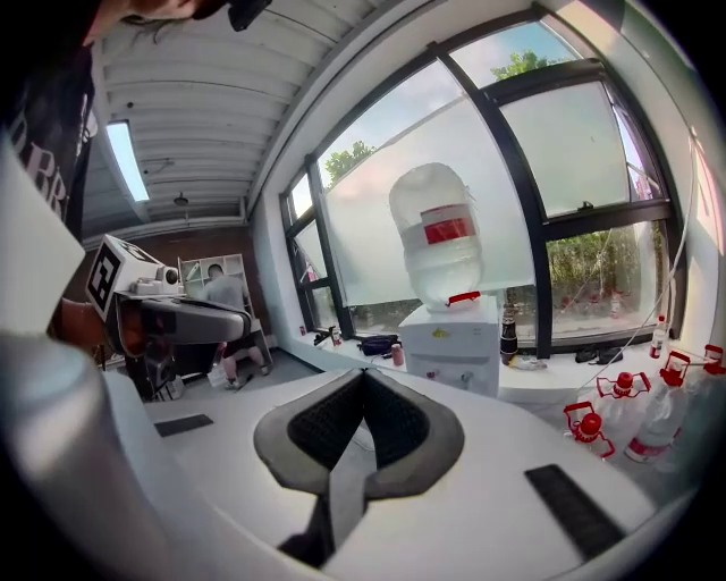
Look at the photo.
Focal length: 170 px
Q1. the depth at the dispenser seen at (456, 346)? I need it in inches.
A1. Around 17.9 in.

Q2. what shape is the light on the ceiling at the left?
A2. it's a long, thin rectangle.

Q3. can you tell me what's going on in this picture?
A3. it's a fisheye view over a gripper in a room with big windows, a water cooler with a big bottle on top, some red-capped bottles on the right and a person in the background.

Q4. Taking depth into account, what's the distance between the dispenser seen at (456, 346) and pixel (399, 136)? I need it in inches.
A4. Around 57.4 in.

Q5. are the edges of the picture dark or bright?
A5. the corners are dark, with black vignetting around the round fisheye view.

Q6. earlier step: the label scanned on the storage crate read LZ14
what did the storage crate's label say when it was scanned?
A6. it read LZ14.

Q7. If you measured straight from pixel (412, 281) to pixel (435, 317) with a ruler, what would you get? I need it in inches.
A7. Around 5.6 in.

